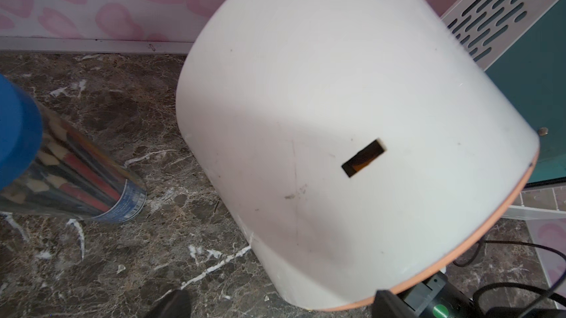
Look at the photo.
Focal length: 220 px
- how much to move the arm left or right and up or down so it lines up with the pencil tube located at (73, 185)
Spell it out.
- Left fifteen centimetres, then up one centimetre.
- would 4 centimetres of forward travel leave the gripper short of the pencil tube located at (73, 185)
Reply YES or NO.
- YES.
